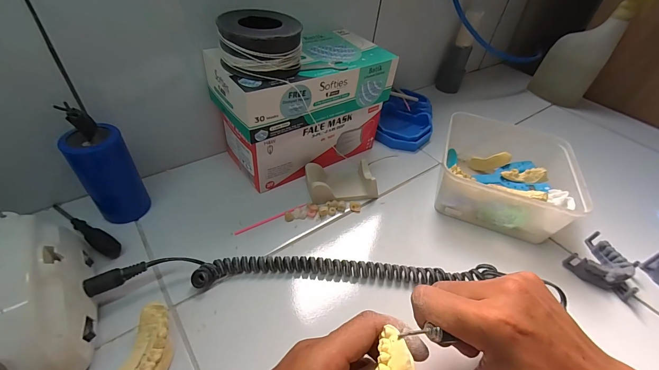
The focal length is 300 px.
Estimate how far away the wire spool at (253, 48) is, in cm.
31.0
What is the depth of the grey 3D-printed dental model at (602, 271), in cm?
34.7
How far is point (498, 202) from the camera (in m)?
0.371
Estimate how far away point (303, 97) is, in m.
0.341
